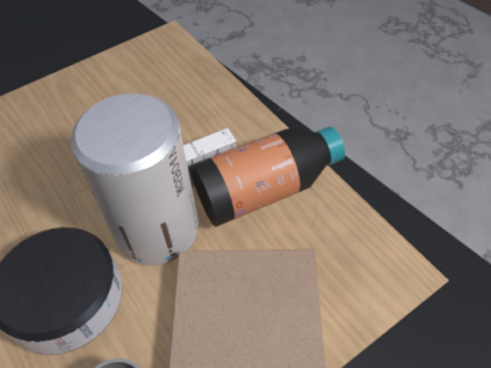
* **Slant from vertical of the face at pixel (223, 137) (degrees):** 90
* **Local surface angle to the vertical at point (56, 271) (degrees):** 90
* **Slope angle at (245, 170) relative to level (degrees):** 20
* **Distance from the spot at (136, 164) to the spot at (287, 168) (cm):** 13.1
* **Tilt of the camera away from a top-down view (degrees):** 36
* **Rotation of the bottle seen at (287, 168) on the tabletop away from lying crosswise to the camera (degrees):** 25
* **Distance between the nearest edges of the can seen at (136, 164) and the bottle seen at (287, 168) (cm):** 0.8
